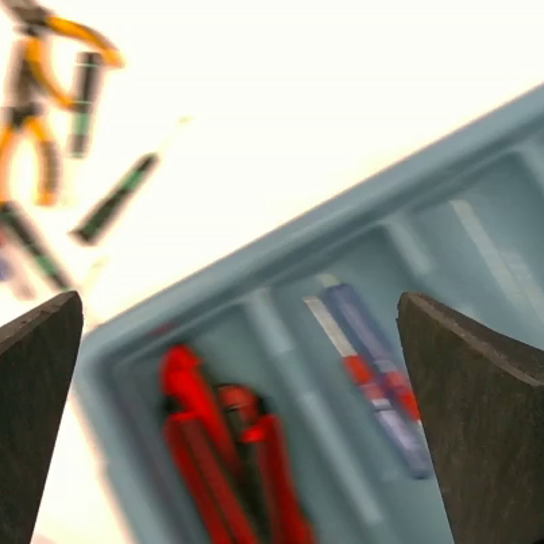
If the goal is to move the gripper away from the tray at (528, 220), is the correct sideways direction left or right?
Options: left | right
left
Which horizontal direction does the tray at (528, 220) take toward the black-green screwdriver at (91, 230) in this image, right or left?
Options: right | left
left
